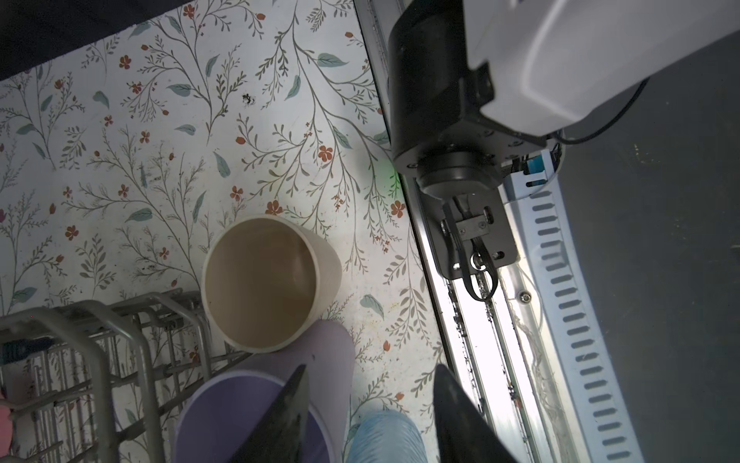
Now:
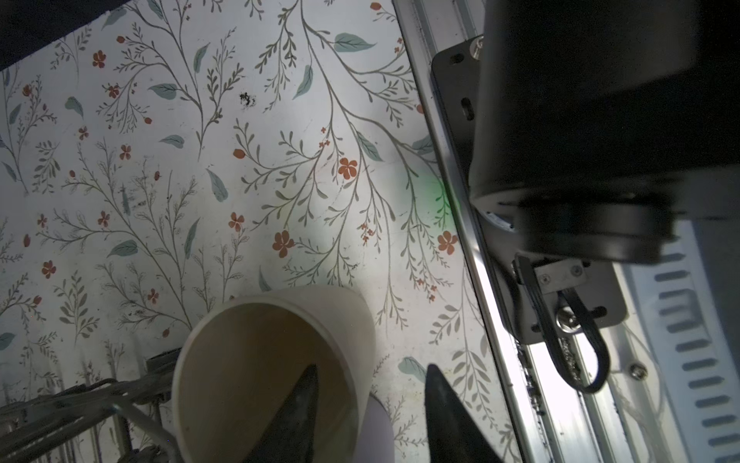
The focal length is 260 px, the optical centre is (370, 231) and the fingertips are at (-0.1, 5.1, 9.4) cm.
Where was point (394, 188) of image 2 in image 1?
[360, 169]
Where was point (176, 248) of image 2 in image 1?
[185, 214]
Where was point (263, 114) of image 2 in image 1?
[261, 110]
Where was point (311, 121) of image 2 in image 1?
[298, 117]
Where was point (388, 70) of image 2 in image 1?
[357, 81]
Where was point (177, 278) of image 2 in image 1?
[186, 238]
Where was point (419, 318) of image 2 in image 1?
[376, 265]
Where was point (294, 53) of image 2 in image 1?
[286, 66]
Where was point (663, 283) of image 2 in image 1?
[543, 236]
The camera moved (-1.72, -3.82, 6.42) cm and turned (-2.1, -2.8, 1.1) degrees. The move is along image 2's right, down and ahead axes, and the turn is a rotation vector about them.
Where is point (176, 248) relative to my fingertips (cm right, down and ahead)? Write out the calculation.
Same point in image 1: (185, 214)
Lens distortion: small, but non-square pixels can throw off triangulation
Estimated depth ≈ 23.0 cm
Right of the camera = (x − centre x) × depth ÷ focal length = (176 − 370) × 23.0 ÷ 260 = -17.2 cm
Down from the camera = (y − centre y) × depth ÷ focal length = (248 − 231) × 23.0 ÷ 260 = 1.5 cm
Offset = (right, down, depth) − fingertips = (-17.2, 1.5, 23.0) − (-0.1, 5.1, 9.4) = (-17.1, -3.6, 13.6) cm
Would closing now pinch that exact spot? no
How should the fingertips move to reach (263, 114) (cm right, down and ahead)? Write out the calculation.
Same point in image 1: (261, 110)
Lens distortion: small, but non-square pixels can throw off triangulation
Estimated depth ≈ 21.9 cm
Right of the camera ≈ -9.0 cm
Down from the camera ≈ -9.3 cm
Offset = (right, down, depth) − fingertips = (-9.0, -9.3, 21.9) − (-0.1, 5.1, 9.4) = (-8.9, -14.4, 12.5) cm
Would closing now pinch that exact spot? no
